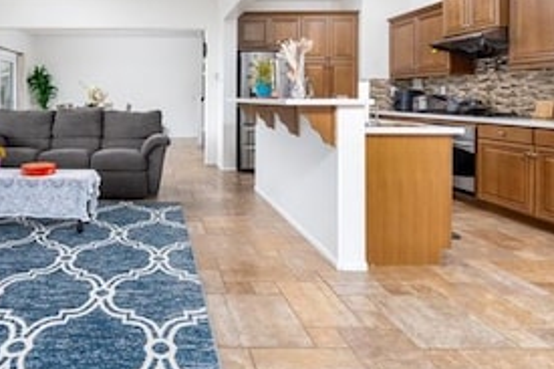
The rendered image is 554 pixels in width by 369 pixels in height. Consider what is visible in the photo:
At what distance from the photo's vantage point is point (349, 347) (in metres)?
2.33

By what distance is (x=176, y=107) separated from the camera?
10.5m

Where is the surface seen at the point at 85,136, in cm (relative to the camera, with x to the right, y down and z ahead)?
(-228, -55, 537)

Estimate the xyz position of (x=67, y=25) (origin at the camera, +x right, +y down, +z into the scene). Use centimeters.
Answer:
(-300, -227, 622)

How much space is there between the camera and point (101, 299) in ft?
8.18

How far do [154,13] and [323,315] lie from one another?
17.5 ft

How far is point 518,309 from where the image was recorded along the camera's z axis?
295 cm

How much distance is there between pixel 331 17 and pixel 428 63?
4.84ft

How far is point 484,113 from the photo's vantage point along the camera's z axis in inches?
224

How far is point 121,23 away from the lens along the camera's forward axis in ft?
21.0

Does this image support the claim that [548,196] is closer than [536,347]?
No

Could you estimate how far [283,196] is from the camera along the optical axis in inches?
181

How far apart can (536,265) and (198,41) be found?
26.3ft

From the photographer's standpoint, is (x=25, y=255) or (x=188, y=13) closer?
(x=25, y=255)

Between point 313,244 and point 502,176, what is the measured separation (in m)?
2.04

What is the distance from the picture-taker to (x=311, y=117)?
11.2 ft

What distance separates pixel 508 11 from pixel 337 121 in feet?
8.91

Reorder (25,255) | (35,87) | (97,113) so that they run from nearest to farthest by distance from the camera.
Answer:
(25,255) < (97,113) < (35,87)

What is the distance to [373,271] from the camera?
11.1 feet

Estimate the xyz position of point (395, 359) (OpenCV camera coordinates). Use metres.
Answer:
(0.41, 0.67, 2.29)

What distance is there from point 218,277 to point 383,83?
4870 mm

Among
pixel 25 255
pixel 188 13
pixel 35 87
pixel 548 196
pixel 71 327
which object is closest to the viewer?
pixel 71 327

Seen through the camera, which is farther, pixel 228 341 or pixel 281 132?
pixel 281 132
